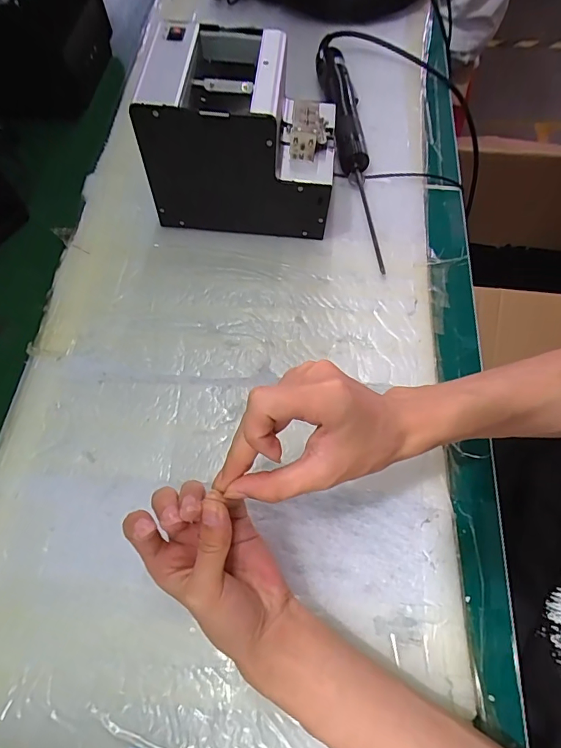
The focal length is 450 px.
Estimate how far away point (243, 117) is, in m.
0.396
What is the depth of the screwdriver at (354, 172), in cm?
53.3
